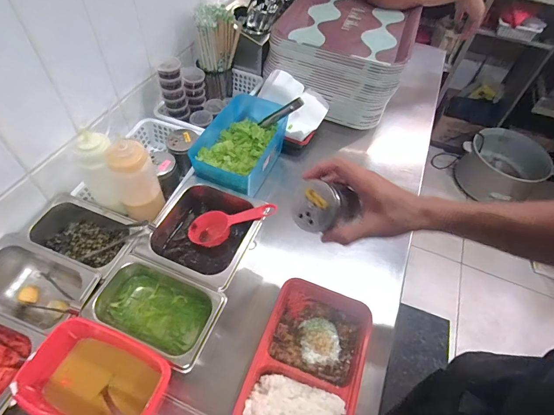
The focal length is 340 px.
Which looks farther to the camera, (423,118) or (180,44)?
(423,118)

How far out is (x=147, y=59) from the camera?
0.67 meters

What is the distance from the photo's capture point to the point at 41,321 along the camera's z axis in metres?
0.51

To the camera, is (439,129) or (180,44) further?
(439,129)

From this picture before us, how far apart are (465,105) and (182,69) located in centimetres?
157.6

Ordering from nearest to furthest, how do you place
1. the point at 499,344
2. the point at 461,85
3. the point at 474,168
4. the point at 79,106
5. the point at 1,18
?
1. the point at 1,18
2. the point at 79,106
3. the point at 499,344
4. the point at 474,168
5. the point at 461,85

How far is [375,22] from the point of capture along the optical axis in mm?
832

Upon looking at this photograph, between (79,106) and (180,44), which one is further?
(180,44)

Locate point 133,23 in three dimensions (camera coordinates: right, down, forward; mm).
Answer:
(-268, -345, 608)

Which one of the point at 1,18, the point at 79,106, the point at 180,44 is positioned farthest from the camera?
the point at 180,44

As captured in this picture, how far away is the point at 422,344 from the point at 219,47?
1223mm

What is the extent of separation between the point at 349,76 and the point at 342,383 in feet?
1.89

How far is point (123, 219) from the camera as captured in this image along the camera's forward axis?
56.4cm

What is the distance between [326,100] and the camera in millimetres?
761

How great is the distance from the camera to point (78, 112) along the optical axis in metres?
0.55

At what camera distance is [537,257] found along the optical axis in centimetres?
39.4

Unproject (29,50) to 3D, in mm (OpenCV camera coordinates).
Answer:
(-336, -215, 448)

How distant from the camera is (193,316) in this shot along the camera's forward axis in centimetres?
51.0

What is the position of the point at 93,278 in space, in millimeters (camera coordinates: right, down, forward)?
(-262, 99, 494)

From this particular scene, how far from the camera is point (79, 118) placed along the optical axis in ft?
1.84

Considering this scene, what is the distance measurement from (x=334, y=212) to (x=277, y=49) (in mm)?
490

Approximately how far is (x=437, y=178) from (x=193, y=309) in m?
1.68

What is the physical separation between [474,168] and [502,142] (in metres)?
0.22
